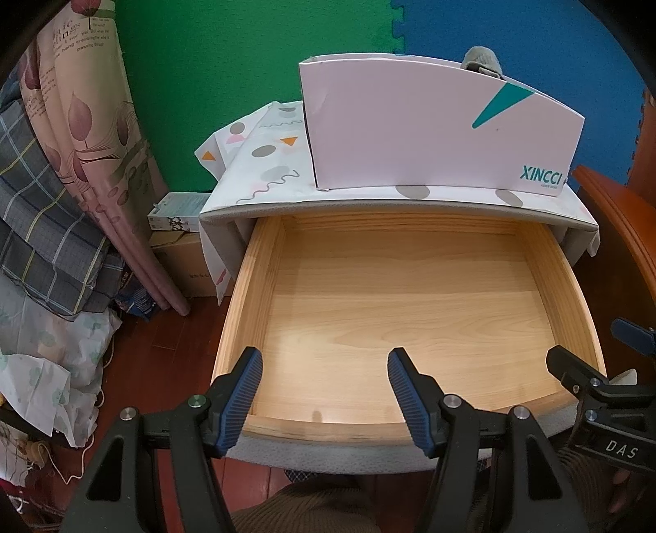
Question: which one closer to camera, the spot at pixel (x=198, y=272) or the spot at pixel (x=493, y=406)?
[A] the spot at pixel (x=493, y=406) [B] the spot at pixel (x=198, y=272)
Answer: A

Question: what depth is the spot at pixel (x=281, y=246) at
[A] 26 inches [B] 14 inches
Answer: B

Question: Please verify whether the lens is less than 7.9 inches from the spot at pixel (x=474, y=250).
[A] Yes [B] No
Answer: B

Question: Range to the spot at pixel (x=115, y=365)?
[A] 15 inches [B] 23 inches
Answer: B

Question: What's the camera's distance to the spot at pixel (x=293, y=392)?
[A] 22 inches [B] 9 inches [C] 14 inches
Answer: B

Question: distance camera the spot at pixel (x=129, y=220)
[A] 15 inches [B] 10 inches [C] 7 inches [D] 5 inches
Answer: A

